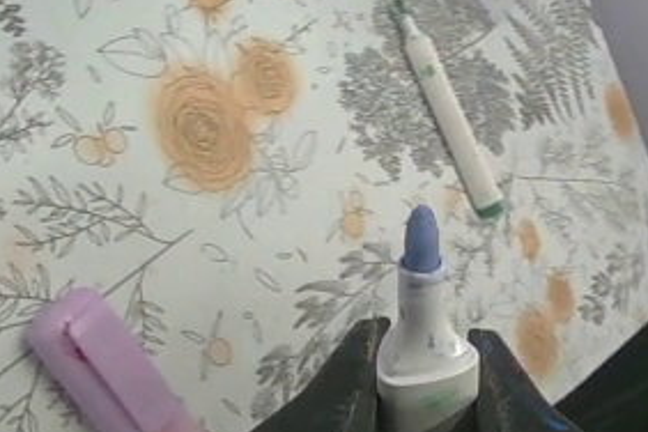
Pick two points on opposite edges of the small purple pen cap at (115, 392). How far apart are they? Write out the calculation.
Physical span: about 2.3 cm
Edges: (84, 417), (153, 363)
Span in pixels = sqrt((153 - 84)^2 + (417 - 363)^2) = 88 px
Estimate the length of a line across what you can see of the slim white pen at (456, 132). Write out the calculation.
Physical span: about 11.2 cm
Edges: (398, 0), (494, 216)
Span in pixels = sqrt((494 - 398)^2 + (216 - 0)^2) = 236 px
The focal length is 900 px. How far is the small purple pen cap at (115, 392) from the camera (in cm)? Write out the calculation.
Depth = focal length * physical span / span in pixels = 900 * 2.3 / 88 = 23.5 cm
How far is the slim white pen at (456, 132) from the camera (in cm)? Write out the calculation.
Depth = focal length * physical span / span in pixels = 900 * 11.2 / 236 = 42.7 cm
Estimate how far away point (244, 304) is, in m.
0.311
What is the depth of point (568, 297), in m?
0.502
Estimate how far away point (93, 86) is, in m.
0.280
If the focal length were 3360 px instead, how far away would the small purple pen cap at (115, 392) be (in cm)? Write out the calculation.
Depth = focal length * physical span / span in pixels = 3360 * 2.3 / 88 = 87.8 cm
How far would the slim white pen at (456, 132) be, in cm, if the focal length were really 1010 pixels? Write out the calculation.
Depth = focal length * physical span / span in pixels = 1010 * 11.2 / 236 = 47.9 cm
